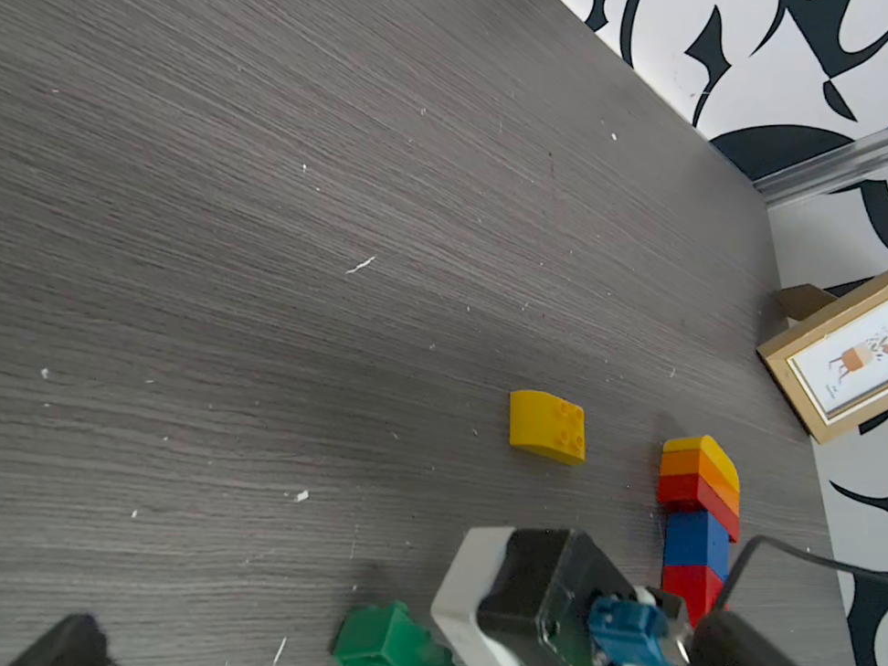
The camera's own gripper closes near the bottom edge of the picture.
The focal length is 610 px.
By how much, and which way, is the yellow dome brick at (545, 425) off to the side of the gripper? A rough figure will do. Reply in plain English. In the left-right direction, the yellow dome brick at (545, 425) is displaced from the claw by 4 inches right.
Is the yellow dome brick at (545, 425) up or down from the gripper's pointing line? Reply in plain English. To aim directly at the yellow dome brick at (545, 425), the end effector must shift, in its own frame, down.
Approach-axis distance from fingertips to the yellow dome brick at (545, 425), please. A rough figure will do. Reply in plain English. Ignoring sideways offset, the yellow dome brick at (545, 425) is ahead of the fingertips along the gripper's pointing direction by 9 inches.
